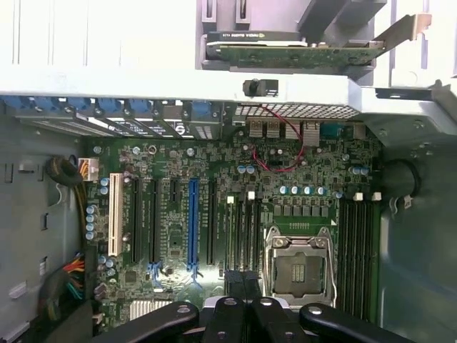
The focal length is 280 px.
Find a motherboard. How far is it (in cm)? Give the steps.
Pixel: (183, 212)
Opposite edges: (86, 234), (375, 220)
Size in the image = sqrt((375 - 86)^2 + (234 - 220)^2) = 289 px
Actual size ≈ 31.8 cm
Depth = focal length * actual size / size in the image = 280 * 31.8 / 289 = 30.8 cm
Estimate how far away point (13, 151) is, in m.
0.207
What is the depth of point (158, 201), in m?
0.303
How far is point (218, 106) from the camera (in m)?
0.200
